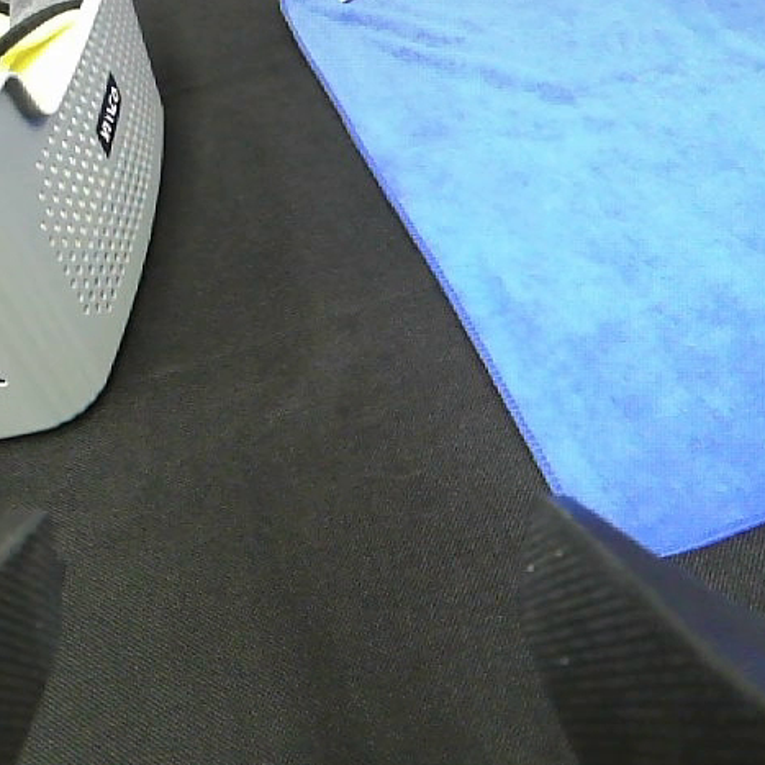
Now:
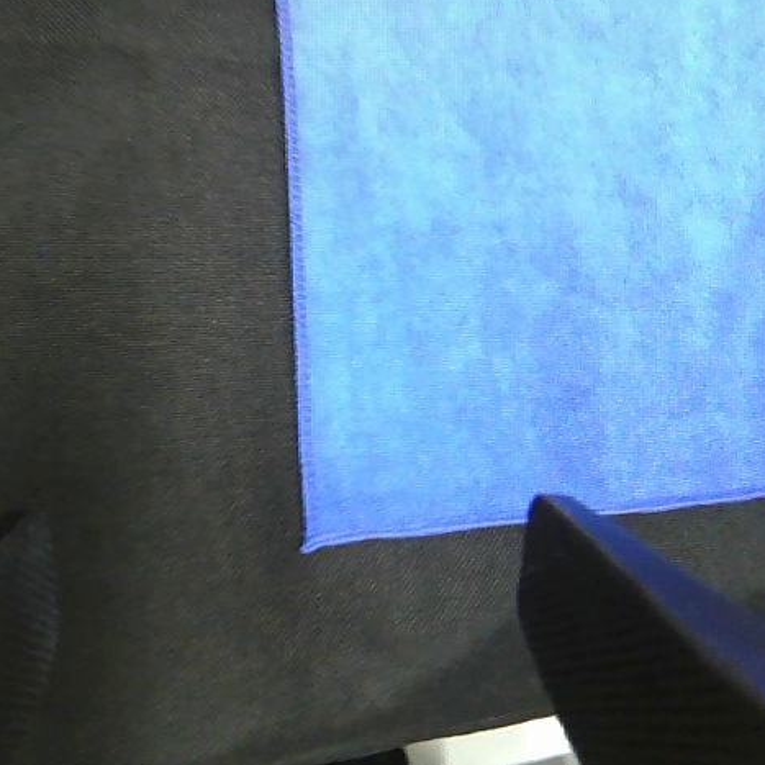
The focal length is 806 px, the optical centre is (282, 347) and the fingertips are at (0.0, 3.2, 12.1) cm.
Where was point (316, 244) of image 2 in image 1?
[511, 371]
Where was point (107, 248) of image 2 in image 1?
[364, 425]
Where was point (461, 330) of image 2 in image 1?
[661, 385]
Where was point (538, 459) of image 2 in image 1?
out of view
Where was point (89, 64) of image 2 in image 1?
[319, 332]
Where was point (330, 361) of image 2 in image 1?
[558, 441]
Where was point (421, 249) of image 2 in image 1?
[597, 345]
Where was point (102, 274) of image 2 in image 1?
[367, 441]
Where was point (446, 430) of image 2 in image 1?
[687, 459]
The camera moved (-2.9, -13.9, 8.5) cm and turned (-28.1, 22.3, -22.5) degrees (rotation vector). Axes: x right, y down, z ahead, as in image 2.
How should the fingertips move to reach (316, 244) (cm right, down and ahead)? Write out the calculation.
In image 1: (511, 371)
Lens distortion: small
Corrected for the turn = (511, 371) rotated by (28.1, -22.3, 22.5) degrees = (254, -9)
Parallax in y = -9 − 244 = -253 px
Pixels from centre = -9 − 347 = -356 px
Depth = (focal length × move down − pixels from centre × move ahead) ÷ parallax = (806 × (-13.9) − (-356) × 8.5) ÷ (-253) = (-11203.4 − (-3026)) ÷ (-253) = -8177.4 ÷ (-253) = 32.3 cm
Right of the camera = (x − centre x) × depth ÷ focal length = (316 − 282) × 32.3 ÷ 806 = 1.4 cm
Down from the camera = (y − centre y) × depth ÷ focal length = (244 − 347) × 32.3 ÷ 806 = -4.1 cm
From the fingertips = (right, down, depth) − fingertips = (1.4, -4.1, 32.3) − (0.0, 3.2, 12.1) = (1.4, -7.3, 20.2) cm
Would closing now pinch that exact spot? no
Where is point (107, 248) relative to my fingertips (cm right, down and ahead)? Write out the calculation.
In image 1: (364, 425)
Lens distortion: small
Corrected for the turn = (364, 425) rotated by (28.1, -22.3, 22.5) degrees = (84, -26)
Parallax in y = -26 − 248 = -274 px
Pixels from centre = -26 − 347 = -373 px
Depth = (focal length × move down − pixels from centre × move ahead) ÷ parallax = (806 × (-13.9) − (-373) × 8.5) ÷ (-274) = (-11203.4 − (-3170.5)) ÷ (-274) = -8032.9 ÷ (-274) = 29.3 cm
Right of the camera = (x − centre x) × depth ÷ focal length = (107 − 282) × 29.3 ÷ 806 = -6.4 cm
Down from the camera = (y − centre y) × depth ÷ focal length = (248 − 347) × 29.3 ÷ 806 = -3.6 cm
From the fingertips = (right, down, depth) − fingertips = (-6.4, -3.6, 29.3) − (0.0, 3.2, 12.1) = (-6.4, -6.8, 17.2) cm
Would closing now pinch that exact spot? no
